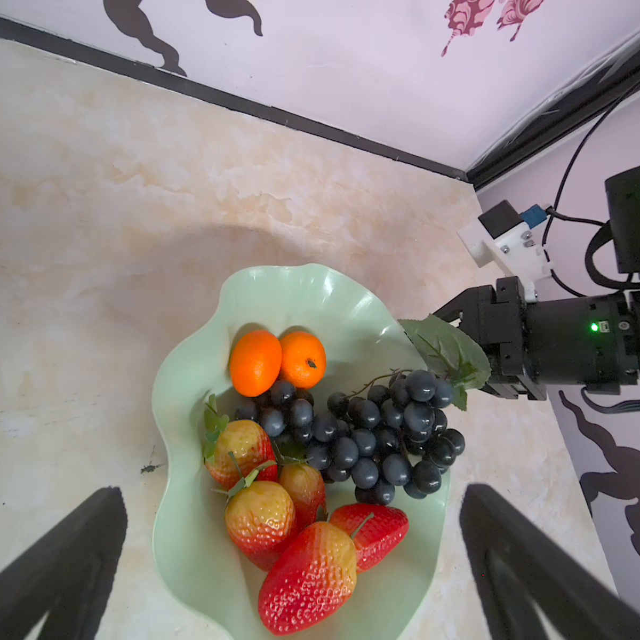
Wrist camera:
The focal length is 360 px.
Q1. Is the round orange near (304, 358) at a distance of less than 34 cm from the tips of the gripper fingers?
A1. Yes.

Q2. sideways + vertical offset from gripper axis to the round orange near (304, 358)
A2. 1.2 cm right and 5.9 cm down.

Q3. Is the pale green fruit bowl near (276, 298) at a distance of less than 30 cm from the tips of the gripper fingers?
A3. Yes.

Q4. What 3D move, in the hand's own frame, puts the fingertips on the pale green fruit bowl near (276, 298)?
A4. 0.8 cm left, 2.5 cm down and 17.1 cm forward.

